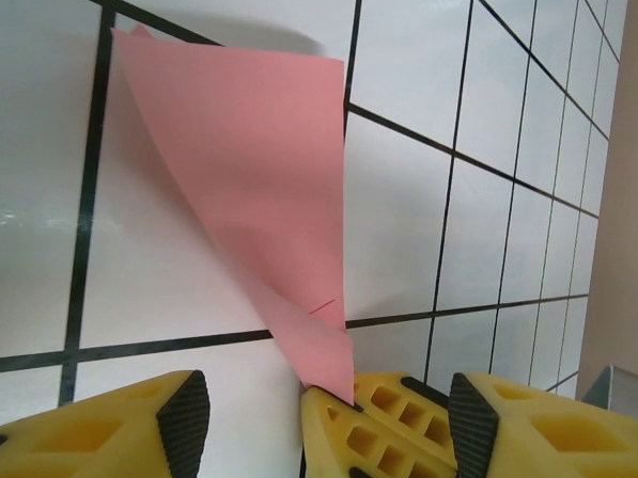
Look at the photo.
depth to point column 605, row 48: 0.482 m
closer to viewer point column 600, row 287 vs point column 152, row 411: point column 152, row 411
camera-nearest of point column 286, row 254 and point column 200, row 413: point column 200, row 413
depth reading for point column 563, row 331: 0.469 m
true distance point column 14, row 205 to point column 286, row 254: 0.091 m
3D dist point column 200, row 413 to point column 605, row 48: 0.590 m
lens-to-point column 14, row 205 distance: 0.105 m
